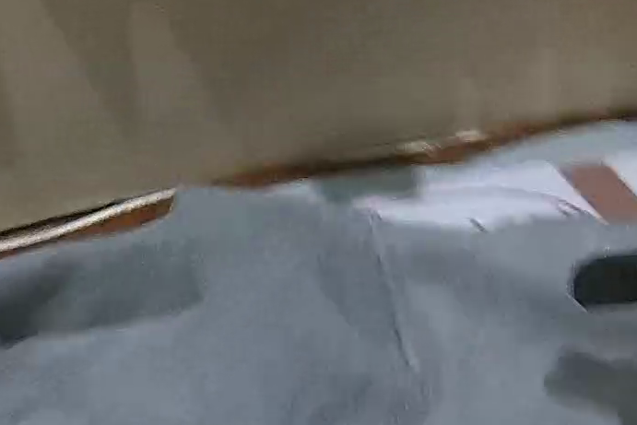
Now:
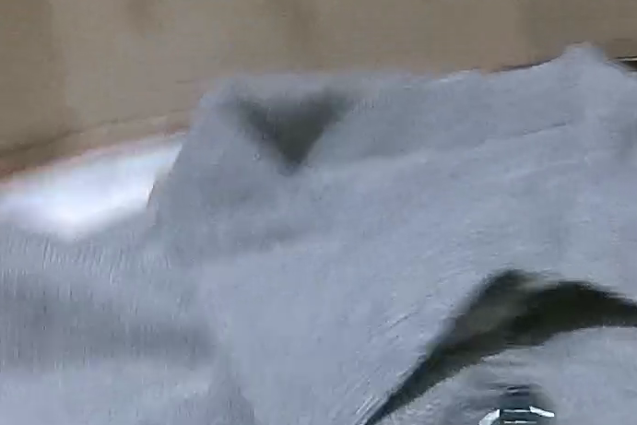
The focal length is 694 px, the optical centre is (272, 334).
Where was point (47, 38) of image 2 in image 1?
out of view
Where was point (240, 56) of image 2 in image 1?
out of view
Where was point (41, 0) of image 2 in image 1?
out of view
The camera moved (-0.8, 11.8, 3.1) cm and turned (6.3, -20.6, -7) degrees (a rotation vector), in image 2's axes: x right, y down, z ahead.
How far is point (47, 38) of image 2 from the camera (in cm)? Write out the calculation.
In image 1: out of view, so can't triangulate
Depth ≈ 40.3 cm
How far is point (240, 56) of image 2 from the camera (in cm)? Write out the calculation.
In image 1: out of view, so can't triangulate
Depth ≈ 40.3 cm
